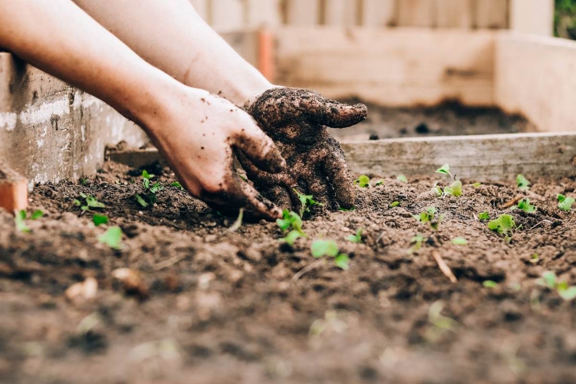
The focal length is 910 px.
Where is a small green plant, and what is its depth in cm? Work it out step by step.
Position in the image: (329, 252)
Opposite edges: (312, 242), (348, 262)
Size in the image = sqrt((348 - 312)**2 + (262 - 242)**2) = 41 px
Actual size ~ 3.8 cm
Distance = focal length * actual size / size in the image = 910 * 3.8 / 41 = 84.3 cm
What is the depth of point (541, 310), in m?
0.773
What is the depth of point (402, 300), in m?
0.793
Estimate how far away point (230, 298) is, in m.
0.776
